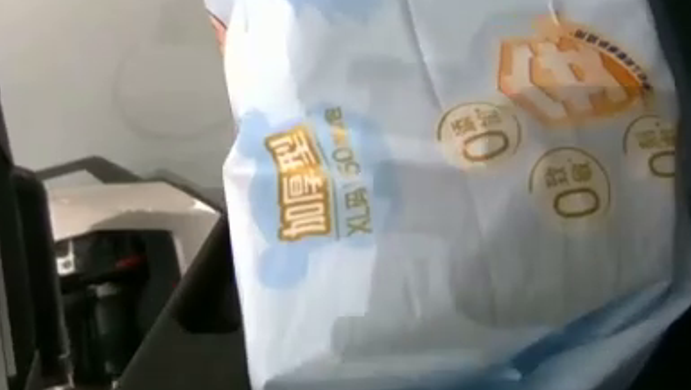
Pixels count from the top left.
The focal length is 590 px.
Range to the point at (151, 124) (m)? 1.165m
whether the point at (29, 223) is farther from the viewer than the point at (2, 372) Yes
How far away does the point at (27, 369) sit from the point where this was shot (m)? 0.350m
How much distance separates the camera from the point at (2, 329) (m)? 0.339m
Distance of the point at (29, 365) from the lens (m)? 0.354m
